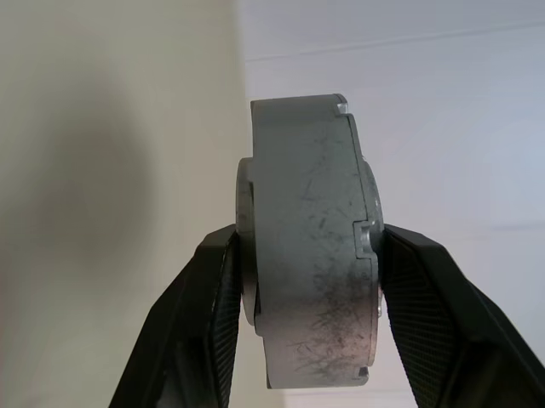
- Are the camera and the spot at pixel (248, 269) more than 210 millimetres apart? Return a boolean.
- False
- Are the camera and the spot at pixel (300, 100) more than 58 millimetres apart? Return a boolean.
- True
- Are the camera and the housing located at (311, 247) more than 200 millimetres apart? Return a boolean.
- False
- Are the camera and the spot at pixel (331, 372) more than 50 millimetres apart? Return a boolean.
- True
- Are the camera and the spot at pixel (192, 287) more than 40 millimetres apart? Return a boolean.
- True
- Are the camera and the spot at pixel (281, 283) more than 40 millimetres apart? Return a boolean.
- True
